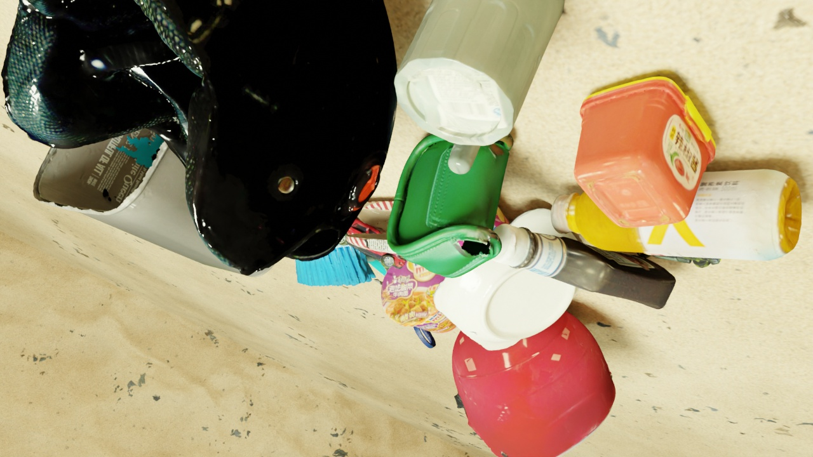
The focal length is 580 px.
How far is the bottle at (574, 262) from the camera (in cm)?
56.0
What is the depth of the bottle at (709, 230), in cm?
48.4
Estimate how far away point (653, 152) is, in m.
0.387
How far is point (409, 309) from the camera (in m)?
0.906
